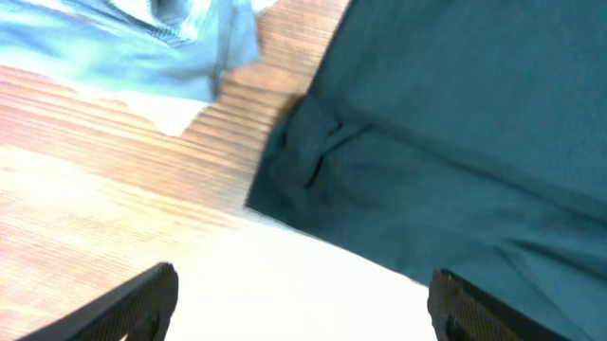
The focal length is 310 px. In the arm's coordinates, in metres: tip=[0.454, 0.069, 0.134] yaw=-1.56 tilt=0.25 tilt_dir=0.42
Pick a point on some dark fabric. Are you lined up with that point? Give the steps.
Dark fabric: at (432, 166)
Where the gripper would land: (322, 172)
Gap right in the image ≈ 0.081 m
Gap up in the image ≈ 0.008 m
Image right, in the arm's axes = (cos(yaw), sin(yaw)) = (cos(-1.56), sin(-1.56)) = (0.011, -1.000)
Image up, in the arm's axes = (-sin(yaw), cos(yaw)) = (1.000, 0.011)
Move = gap right × image right + gap up × image up = 0.081 × (0.011, -1.000) + 0.008 × (1.000, 0.011) = (0.009, -0.081) m
Goal = tip + move = (0.454, 0.069) + (0.009, -0.081) = (0.463, -0.012) m
Distance to move = √(0.009² + (-0.081)²) = 0.081 m
Lined up (within 0.02 m)? 0.081 ≥ 0.02, so no
